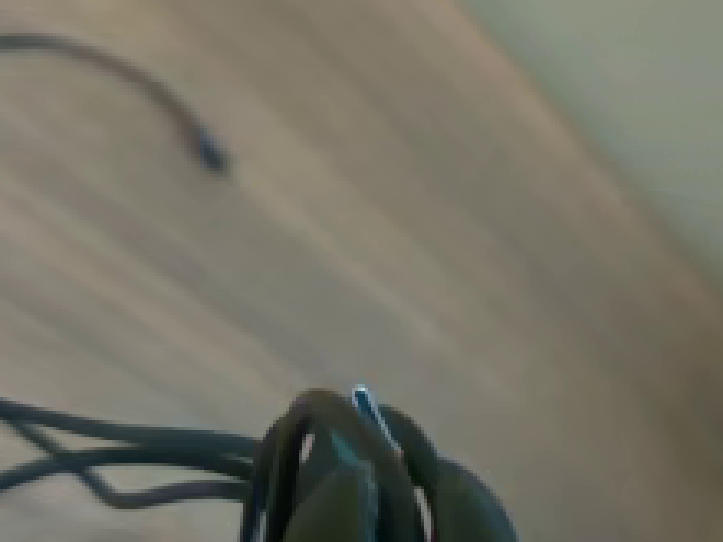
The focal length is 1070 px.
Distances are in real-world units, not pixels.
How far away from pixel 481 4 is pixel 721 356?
0.31m

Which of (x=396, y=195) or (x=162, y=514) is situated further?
(x=396, y=195)

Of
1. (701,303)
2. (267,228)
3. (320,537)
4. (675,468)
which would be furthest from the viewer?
(701,303)

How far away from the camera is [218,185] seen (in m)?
0.45

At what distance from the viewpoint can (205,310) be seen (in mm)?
438

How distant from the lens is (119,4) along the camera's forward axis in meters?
0.42

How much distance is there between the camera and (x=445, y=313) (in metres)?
0.54

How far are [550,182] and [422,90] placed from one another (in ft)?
0.37

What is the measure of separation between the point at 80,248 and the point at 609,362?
0.35m

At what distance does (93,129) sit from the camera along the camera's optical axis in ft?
1.35

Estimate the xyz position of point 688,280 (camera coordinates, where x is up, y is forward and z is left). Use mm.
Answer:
(-6, 713, -220)

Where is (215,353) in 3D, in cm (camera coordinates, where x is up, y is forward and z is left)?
(-3.2, 44.0, 5.8)

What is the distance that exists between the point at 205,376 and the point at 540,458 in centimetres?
22.1

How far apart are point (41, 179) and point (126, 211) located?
0.04 m

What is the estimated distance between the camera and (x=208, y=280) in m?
0.44

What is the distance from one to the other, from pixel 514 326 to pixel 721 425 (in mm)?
227

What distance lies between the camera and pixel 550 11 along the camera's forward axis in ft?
1.89

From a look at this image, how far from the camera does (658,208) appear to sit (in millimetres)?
695

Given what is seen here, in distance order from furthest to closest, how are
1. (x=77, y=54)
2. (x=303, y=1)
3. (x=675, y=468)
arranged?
(x=675, y=468) > (x=303, y=1) > (x=77, y=54)

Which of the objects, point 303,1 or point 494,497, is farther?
point 494,497

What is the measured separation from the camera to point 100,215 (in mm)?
408

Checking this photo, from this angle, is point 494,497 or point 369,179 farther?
point 494,497

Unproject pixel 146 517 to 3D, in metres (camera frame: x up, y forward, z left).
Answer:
(-0.090, 0.410, 0.079)
